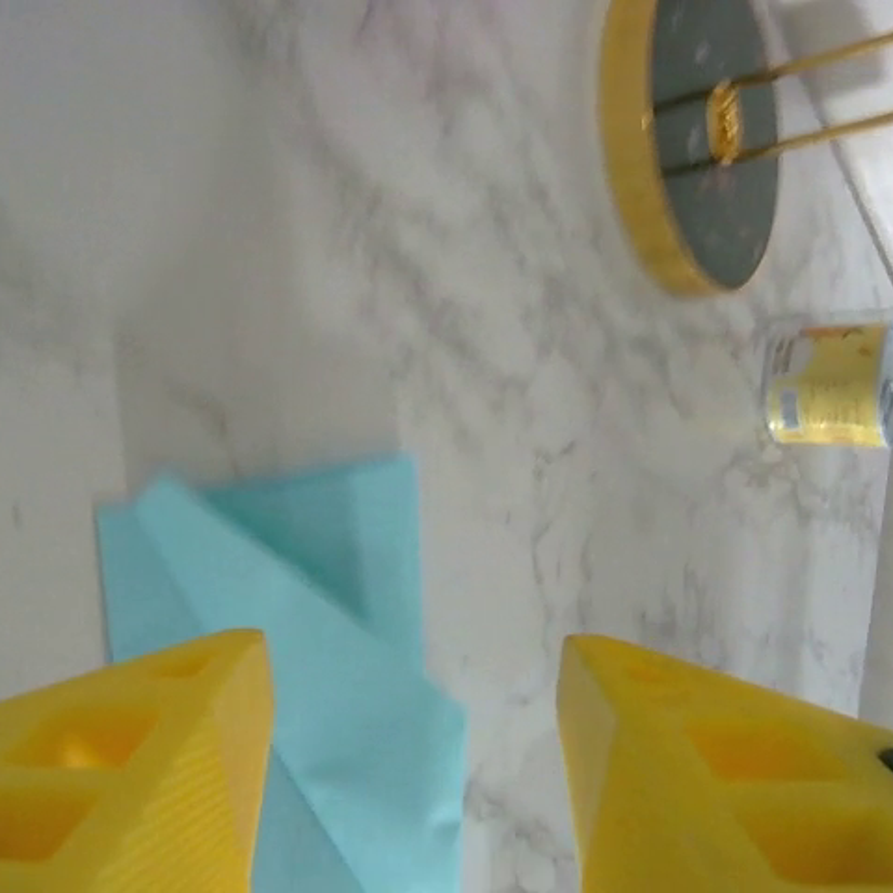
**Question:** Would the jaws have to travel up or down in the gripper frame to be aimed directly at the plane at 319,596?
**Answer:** down

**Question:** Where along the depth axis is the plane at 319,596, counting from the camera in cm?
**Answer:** roughly 18.3 cm

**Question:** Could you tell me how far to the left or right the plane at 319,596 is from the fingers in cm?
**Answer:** 2.5 cm left

